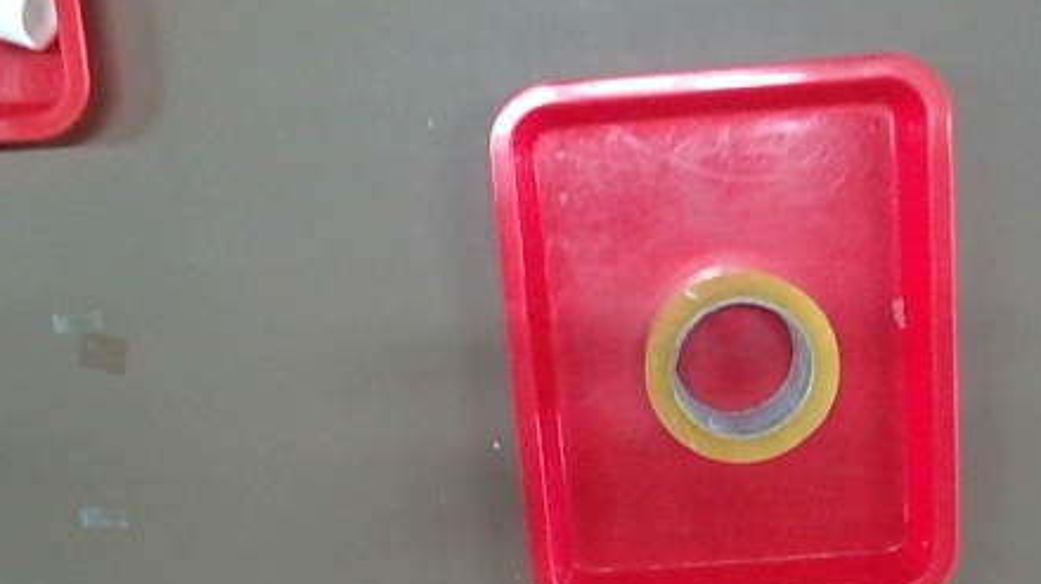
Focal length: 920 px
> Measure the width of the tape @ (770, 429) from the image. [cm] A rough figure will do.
11
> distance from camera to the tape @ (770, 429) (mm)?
533
